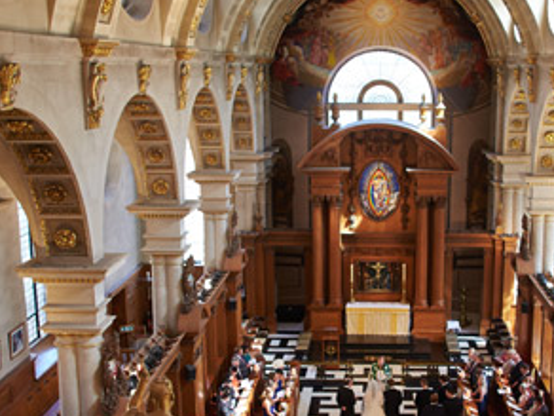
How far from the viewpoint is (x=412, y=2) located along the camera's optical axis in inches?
1046

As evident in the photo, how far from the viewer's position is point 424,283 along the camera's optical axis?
23.7 meters

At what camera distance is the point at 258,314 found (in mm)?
26139

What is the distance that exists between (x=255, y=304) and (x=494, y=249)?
7.65m

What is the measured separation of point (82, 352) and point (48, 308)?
0.80 meters

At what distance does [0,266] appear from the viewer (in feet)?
53.9

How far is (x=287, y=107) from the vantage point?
27.8 metres

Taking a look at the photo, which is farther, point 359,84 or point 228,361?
point 359,84

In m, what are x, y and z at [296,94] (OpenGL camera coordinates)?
(0.68, 3.70, -27.65)

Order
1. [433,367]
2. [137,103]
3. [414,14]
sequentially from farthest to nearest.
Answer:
[414,14] → [433,367] → [137,103]

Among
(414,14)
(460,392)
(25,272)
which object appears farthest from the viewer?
(414,14)

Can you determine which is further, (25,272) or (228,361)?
(228,361)

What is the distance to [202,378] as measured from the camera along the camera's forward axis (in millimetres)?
17614

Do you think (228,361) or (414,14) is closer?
(228,361)

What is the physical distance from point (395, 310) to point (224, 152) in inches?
275

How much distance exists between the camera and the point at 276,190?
2794 centimetres

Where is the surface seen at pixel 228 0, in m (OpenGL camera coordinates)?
(-1.11, 4.91, -20.46)

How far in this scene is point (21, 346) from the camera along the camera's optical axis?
17.3 meters

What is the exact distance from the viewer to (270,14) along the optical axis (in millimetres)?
25625

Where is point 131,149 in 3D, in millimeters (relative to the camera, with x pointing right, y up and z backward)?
(-2664, 1080, -16051)

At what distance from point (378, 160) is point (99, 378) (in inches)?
515

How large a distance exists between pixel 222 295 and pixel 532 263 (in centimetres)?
785

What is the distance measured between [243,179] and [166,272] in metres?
8.62
